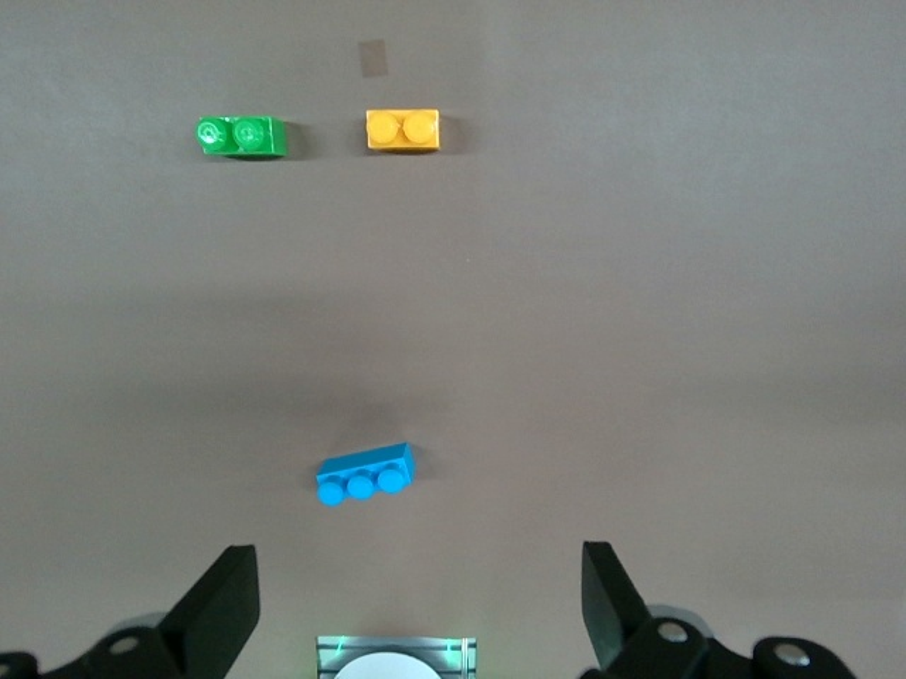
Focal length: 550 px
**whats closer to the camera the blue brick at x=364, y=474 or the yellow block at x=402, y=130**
The yellow block

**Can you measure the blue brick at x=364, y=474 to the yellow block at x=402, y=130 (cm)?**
About 33.9 cm

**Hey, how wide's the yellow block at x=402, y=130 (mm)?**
About 34 mm

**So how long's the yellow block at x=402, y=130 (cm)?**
About 6.3 cm

